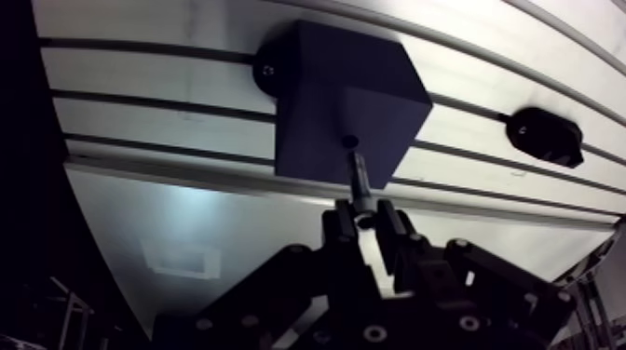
viewer distance to the matte dark block at column 326, row 94	17.7 cm.
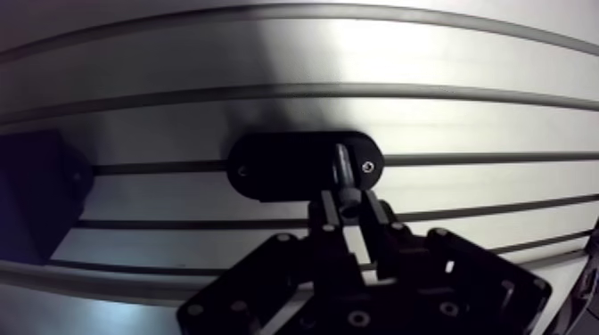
viewer distance to the black oval holder plate at column 275, row 167	22.0 cm.
